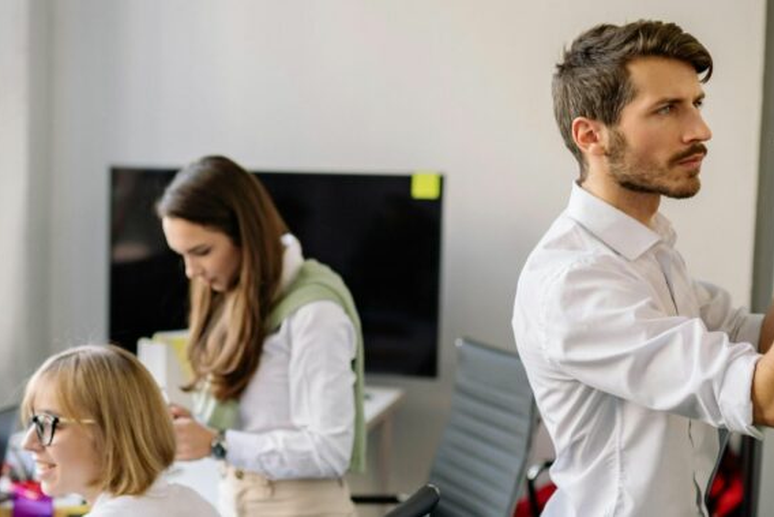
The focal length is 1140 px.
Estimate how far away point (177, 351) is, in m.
2.844
